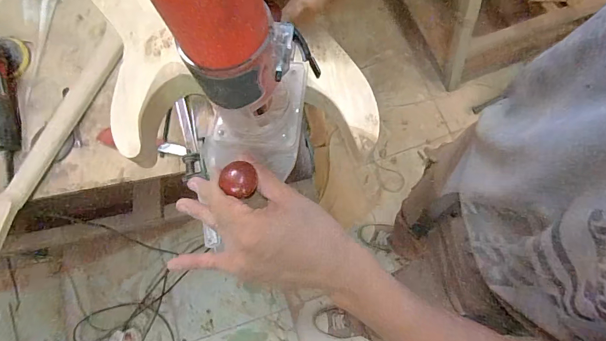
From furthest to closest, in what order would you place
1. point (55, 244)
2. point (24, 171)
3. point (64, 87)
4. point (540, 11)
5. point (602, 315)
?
point (540, 11) → point (55, 244) → point (64, 87) → point (24, 171) → point (602, 315)

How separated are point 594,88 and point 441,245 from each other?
1.015ft

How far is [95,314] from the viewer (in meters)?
1.246

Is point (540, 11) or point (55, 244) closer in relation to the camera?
point (55, 244)

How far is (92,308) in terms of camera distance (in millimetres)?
1249

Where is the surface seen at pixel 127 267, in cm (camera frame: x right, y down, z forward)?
(-64.4, 35.6, 130.8)

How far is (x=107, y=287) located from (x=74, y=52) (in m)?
0.864

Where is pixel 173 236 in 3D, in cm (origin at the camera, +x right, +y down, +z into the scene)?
(-47.2, 24.1, 130.2)

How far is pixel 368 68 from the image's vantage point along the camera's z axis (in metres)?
1.489

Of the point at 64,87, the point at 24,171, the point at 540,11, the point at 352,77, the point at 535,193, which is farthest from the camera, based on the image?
the point at 540,11

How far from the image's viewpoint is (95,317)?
1.240 m

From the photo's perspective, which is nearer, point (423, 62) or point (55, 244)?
point (55, 244)

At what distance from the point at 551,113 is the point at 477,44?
1.293 m

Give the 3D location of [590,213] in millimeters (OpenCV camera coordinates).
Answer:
(183, 27, 228)

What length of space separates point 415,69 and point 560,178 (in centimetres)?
132.0

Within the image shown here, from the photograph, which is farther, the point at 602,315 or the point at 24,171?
the point at 24,171

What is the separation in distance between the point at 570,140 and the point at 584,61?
0.209 feet

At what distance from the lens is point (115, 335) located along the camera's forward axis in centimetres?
120.2

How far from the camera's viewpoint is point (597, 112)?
0.235m

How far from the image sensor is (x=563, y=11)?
4.292 feet

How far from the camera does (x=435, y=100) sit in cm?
144.6

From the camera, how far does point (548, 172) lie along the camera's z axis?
0.264m

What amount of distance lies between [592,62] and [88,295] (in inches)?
58.33
